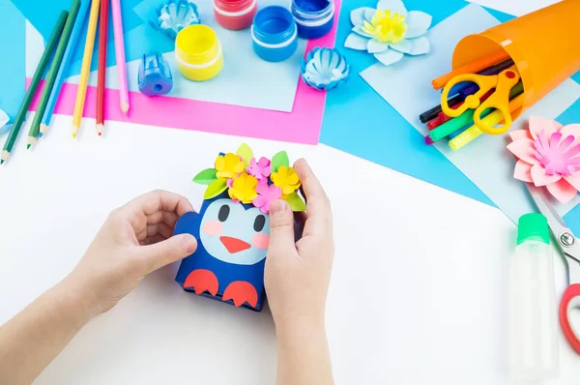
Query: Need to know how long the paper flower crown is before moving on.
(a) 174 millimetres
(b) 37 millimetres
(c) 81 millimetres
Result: (c)
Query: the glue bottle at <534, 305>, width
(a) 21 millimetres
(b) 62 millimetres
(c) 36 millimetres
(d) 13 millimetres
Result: (c)
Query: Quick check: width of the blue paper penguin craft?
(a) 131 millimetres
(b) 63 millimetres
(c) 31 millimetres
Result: (b)
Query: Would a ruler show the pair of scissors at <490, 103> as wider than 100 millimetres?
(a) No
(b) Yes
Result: (a)
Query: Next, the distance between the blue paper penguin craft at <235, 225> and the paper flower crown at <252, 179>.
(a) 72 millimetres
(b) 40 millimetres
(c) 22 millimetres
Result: (b)
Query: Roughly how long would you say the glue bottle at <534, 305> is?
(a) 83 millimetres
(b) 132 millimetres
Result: (b)
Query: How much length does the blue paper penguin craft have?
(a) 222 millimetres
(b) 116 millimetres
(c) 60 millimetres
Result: (b)
